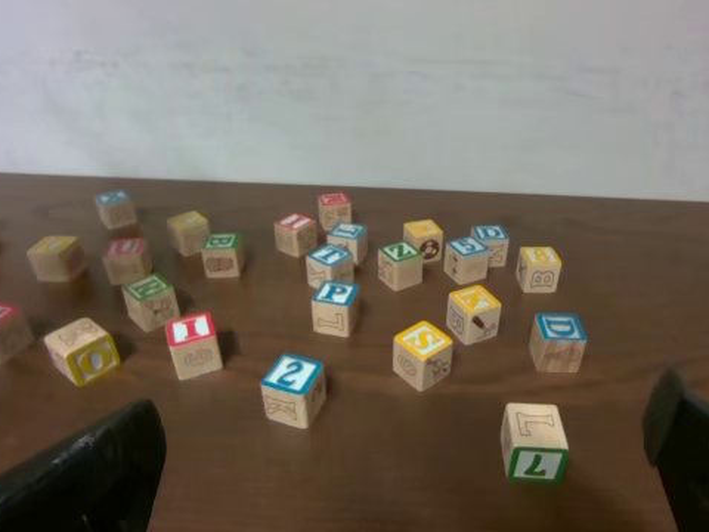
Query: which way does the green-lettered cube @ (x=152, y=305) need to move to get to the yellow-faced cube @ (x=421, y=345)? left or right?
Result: Right
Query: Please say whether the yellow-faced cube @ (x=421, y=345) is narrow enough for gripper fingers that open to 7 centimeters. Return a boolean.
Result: True
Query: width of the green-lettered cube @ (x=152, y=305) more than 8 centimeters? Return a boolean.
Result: False
